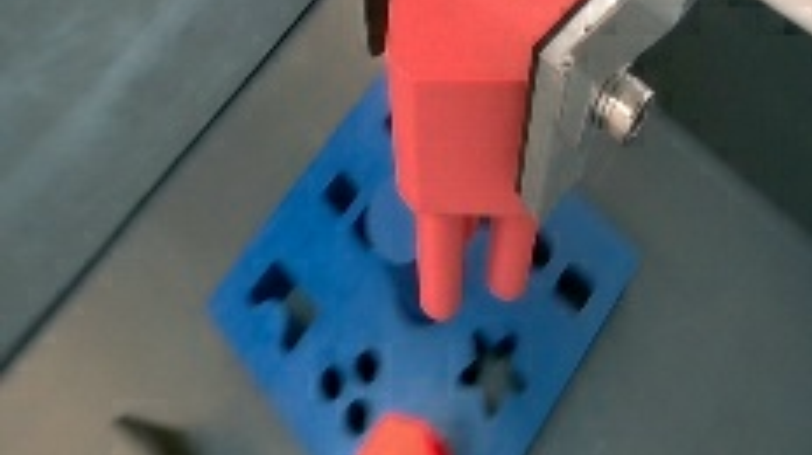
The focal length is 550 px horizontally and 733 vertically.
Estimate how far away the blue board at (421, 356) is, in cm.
38.1
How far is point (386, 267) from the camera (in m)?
0.315
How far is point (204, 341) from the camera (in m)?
0.455
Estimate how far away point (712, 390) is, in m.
0.398
